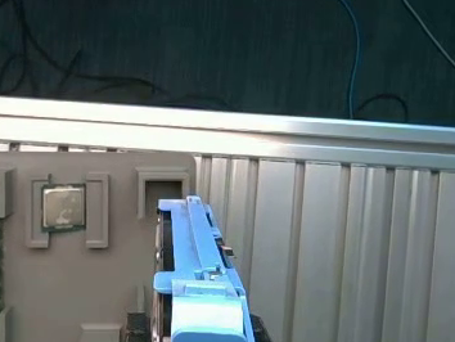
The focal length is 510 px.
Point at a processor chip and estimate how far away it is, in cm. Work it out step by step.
Position in the image: (63, 202)
Opposite edges: (62, 185), (64, 228)
Span in the image = √((64 − 62)² + (228 − 185)²) = 43 px
Actual span ≈ 3.5 cm
Depth = focal length × actual span / span in the image = 510 × 3.5 / 43 = 41.5 cm
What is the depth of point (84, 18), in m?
1.212
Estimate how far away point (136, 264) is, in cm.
41.2
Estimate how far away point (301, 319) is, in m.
0.426
